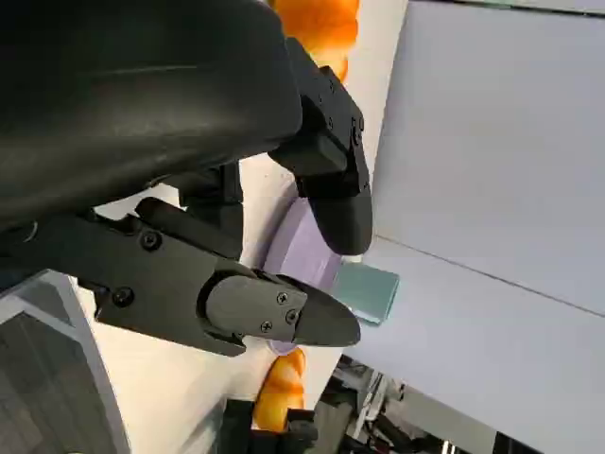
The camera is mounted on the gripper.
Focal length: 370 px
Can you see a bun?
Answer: Yep
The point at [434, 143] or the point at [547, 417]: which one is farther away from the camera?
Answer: That's the point at [547, 417].
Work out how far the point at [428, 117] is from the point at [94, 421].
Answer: approx 1.398 metres
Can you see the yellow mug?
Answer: Nope
